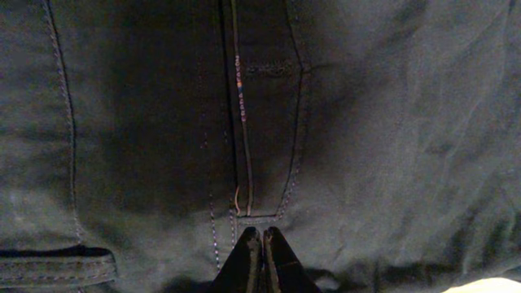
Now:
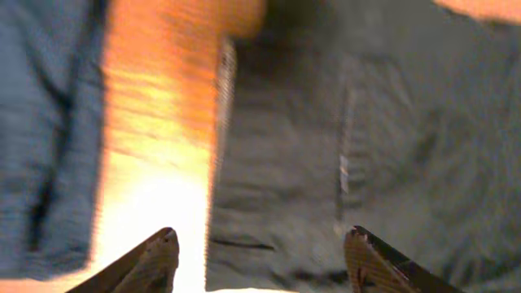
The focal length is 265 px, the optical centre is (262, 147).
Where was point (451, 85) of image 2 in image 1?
out of view
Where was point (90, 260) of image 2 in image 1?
out of view
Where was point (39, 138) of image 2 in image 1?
out of view
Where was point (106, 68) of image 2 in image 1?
out of view
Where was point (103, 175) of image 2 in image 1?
out of view
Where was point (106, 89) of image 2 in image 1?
out of view
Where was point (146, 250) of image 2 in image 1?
on the gripper
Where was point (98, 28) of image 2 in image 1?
out of view
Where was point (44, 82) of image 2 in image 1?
out of view
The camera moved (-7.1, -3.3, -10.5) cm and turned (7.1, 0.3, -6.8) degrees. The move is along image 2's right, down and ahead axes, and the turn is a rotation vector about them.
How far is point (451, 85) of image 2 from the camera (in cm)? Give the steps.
In image 1: out of view, so can't triangulate
Estimated depth ≈ 25.3 cm
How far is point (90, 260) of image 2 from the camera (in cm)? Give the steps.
In image 1: out of view, so can't triangulate
Estimated depth ≈ 19.5 cm
